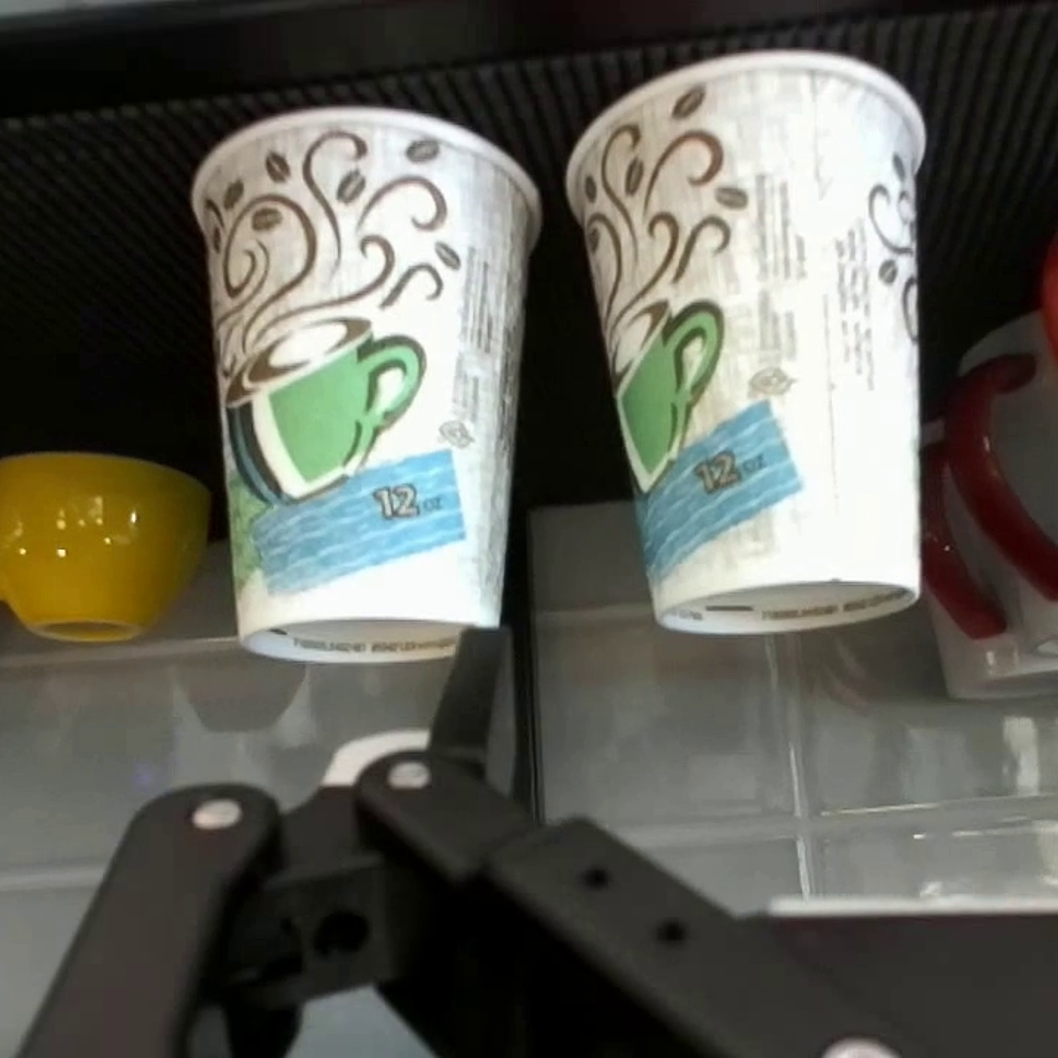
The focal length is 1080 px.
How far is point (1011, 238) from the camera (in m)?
0.312
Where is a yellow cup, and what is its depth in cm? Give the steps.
Position in the image: (84, 523)
Endpoints: (45, 635), (65, 452)
Span in pixels = √((65 − 45)² + (635 − 452)²) = 184 px
Real span ≈ 7.7 cm
Distance from the camera = focal length × real span / span in pixels = 1080 × 7.7 / 184 = 45.2 cm
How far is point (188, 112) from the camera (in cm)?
23.6
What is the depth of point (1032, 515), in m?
0.346
